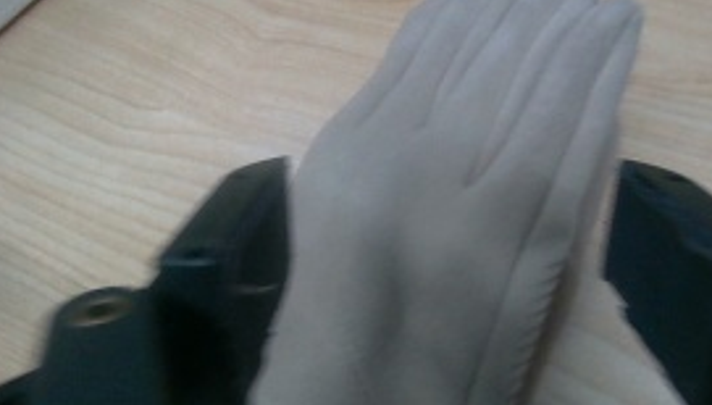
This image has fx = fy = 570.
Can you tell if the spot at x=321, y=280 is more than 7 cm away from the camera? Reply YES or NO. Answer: YES.
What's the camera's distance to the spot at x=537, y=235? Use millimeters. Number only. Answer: 130
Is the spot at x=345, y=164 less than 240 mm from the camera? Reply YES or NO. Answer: YES.
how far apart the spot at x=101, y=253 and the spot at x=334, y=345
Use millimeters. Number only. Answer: 117
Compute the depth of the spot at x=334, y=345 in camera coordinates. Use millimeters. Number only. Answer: 119
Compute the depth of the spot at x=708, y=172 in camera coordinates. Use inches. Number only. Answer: 6.9
